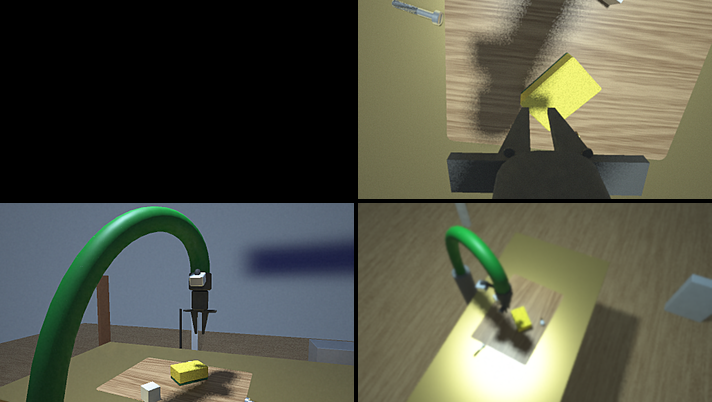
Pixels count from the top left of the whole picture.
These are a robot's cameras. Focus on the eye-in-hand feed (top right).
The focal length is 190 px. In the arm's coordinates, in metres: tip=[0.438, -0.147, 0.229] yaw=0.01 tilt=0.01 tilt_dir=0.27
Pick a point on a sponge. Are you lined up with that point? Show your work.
Sponge: at (559, 89)
Where the gripper would land: (531, 66)
Error right in the image ≈ 0.038 m
Error up in the image ≈ -0.023 m
Image right, in the arm's axes = (cos(yaw), sin(yaw)) = (cos(0.01), sin(0.01)) = (1.000, 0.010)
Image up, in the arm's axes = (-sin(yaw), cos(yaw)) = (-0.010, 1.000)
Move = error right × image right + error up × image up = 0.038 × (1.000, 0.010) + (-0.023) × (-0.010, 1.000) = (0.038, -0.023) m
Goal = tip + move = (0.438, -0.147) + (0.038, -0.023) = (0.476, -0.170) m
Length of the move = √(0.038² + (-0.023)²) = 0.044 m
Lined up (within 0.02 m)? 0.044 ≥ 0.02, so no
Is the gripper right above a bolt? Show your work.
Bolt: at (434, 16)
Where the gripper would land: (531, 66)
Error right in the image ≈ -0.130 m
Error up in the image ≈ 0.072 m
Image right, in the arm's axes = (cos(yaw), sin(yaw)) = (cos(0.01), sin(0.01)) = (1.000, 0.010)
Image up, in the arm's axes = (-sin(yaw), cos(yaw)) = (-0.010, 1.000)
Move = error right × image right + error up × image up = -0.130 × (1.000, 0.010) + 0.072 × (-0.010, 1.000) = (-0.131, 0.071) m
Goal = tip + move = (0.438, -0.147) + (-0.131, 0.071) = (0.307, -0.076) m
Length of the move = √((-0.131)² + 0.071²) = 0.149 m
Lined up (within 0.02 m)? 0.149 ≥ 0.02, so no
